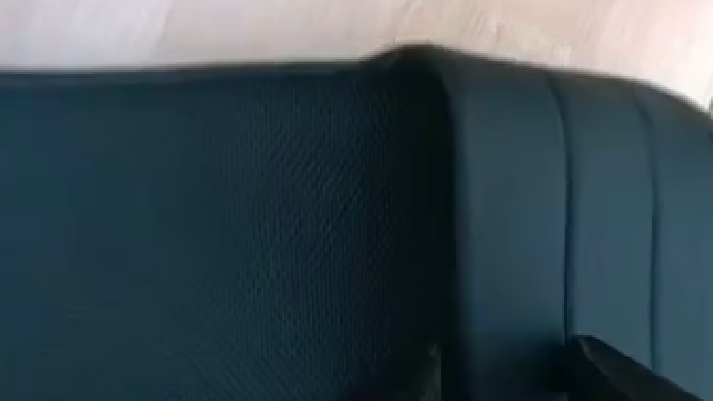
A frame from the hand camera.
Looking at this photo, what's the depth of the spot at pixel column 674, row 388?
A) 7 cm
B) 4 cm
A
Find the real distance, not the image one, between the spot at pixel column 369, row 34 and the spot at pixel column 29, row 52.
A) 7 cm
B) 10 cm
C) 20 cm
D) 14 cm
A
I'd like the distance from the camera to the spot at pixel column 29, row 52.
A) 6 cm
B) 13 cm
B
